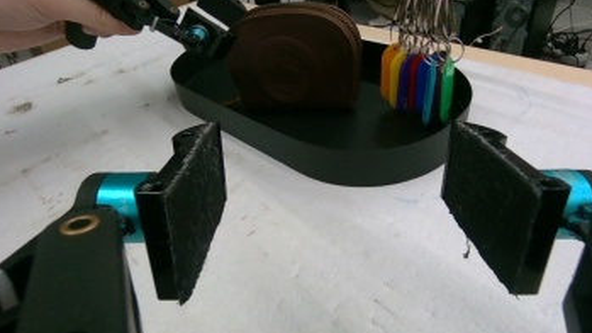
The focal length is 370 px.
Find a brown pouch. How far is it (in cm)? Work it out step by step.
Position in the image: (294, 55)
Opposite edges: (228, 55), (360, 55)
Span in pixels = 360 − 228 = 132 px
Real span ≈ 10.6 cm
Distance = focal length × real span / span in pixels = 370 × 10.6 / 132 = 29.7 cm
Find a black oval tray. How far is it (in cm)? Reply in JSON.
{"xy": [379, 138], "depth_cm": 27.7}
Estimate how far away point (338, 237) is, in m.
0.211
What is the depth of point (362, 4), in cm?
252.5
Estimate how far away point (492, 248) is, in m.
0.086
